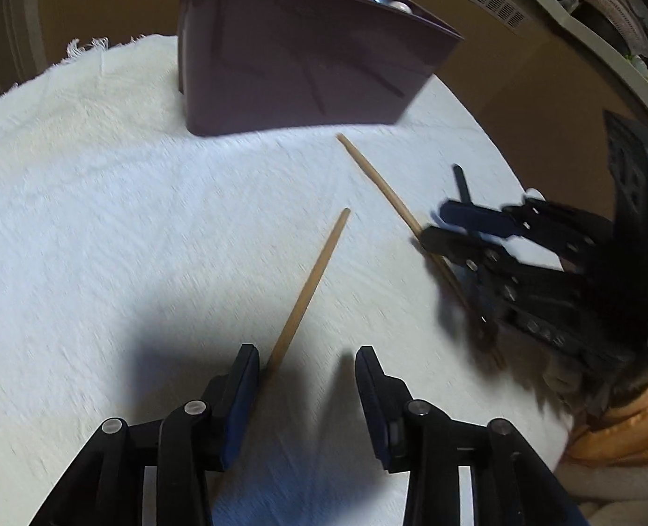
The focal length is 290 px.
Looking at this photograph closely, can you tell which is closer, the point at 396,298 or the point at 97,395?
the point at 97,395

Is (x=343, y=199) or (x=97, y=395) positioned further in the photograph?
(x=343, y=199)

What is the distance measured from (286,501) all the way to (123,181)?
0.19 metres

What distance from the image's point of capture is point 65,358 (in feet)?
0.29

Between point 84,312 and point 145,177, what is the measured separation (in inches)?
3.19

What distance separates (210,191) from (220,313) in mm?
68

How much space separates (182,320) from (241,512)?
0.10 metres

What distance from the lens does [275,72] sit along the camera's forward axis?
0.437 ft

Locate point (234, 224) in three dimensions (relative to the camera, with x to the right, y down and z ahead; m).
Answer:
(-0.046, -0.020, 0.144)

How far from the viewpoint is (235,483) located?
9.6cm

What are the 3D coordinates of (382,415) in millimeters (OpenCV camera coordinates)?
(18, 45, 76)

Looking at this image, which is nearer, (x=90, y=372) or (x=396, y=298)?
(x=90, y=372)

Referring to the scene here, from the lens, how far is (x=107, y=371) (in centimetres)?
9.5

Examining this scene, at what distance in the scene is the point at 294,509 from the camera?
9.8 centimetres

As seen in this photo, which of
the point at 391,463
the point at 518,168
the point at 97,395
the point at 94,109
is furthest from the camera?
the point at 518,168

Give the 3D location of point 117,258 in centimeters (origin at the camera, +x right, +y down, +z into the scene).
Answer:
(-10.0, -0.3, 11.5)

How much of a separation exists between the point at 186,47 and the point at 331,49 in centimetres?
7.8

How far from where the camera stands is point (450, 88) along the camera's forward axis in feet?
2.17

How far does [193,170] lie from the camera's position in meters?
0.15

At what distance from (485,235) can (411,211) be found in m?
0.06

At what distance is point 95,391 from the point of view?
8.9 centimetres

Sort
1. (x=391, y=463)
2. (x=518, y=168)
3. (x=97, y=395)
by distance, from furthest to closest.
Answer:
(x=518, y=168) > (x=97, y=395) > (x=391, y=463)

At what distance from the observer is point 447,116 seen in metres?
0.28
